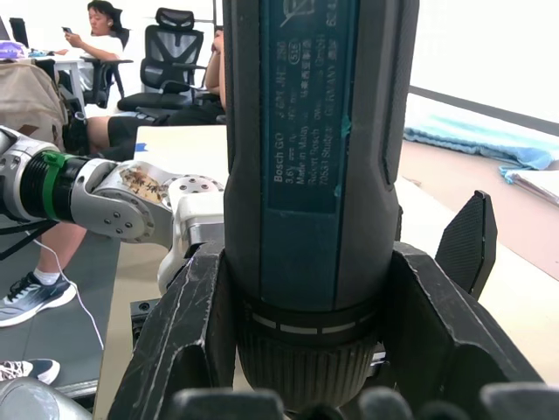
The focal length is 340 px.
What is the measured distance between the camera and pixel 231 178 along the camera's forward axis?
0.224 feet

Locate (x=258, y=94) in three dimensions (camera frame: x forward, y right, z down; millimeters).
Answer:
(61, -4, -20)

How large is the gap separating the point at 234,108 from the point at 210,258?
3.3 cm

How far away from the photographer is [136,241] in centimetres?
26.3

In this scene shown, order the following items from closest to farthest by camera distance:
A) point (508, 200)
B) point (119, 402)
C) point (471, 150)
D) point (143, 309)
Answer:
point (119, 402)
point (143, 309)
point (508, 200)
point (471, 150)

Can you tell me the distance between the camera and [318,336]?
7.3cm

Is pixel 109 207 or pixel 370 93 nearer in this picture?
pixel 370 93

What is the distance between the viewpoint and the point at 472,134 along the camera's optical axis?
0.708 m

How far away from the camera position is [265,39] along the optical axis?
2.30 inches

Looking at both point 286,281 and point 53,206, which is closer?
point 286,281

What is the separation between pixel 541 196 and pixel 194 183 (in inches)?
19.30

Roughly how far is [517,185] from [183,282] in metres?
0.589

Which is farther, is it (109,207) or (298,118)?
(109,207)

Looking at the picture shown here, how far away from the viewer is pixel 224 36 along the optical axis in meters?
0.063

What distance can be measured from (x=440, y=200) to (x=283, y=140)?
1.467 ft

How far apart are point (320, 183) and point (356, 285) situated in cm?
2.3

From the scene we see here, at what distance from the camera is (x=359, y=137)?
6.0 centimetres

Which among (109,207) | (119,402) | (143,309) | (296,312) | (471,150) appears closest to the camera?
(119,402)

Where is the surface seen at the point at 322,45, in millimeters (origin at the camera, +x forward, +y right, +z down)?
(57, 7, -27)

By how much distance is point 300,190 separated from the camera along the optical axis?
6.3 centimetres

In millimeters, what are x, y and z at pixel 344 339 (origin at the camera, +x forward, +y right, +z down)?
(74, 14, 29)

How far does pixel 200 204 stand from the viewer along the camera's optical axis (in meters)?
0.188
